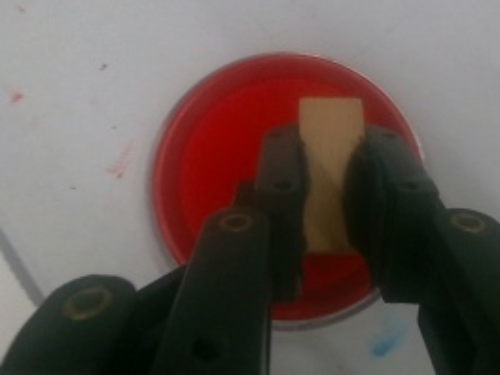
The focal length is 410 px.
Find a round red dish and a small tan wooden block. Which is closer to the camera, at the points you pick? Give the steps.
Round red dish: at (241, 103), depth ≈ 12.3 cm
Small tan wooden block: at (330, 116), depth ≈ 9.7 cm
Compare the depths: 9.7 < 12.3
Answer: small tan wooden block
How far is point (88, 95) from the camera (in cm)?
13.6
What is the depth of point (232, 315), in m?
0.053
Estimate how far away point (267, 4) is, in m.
0.148
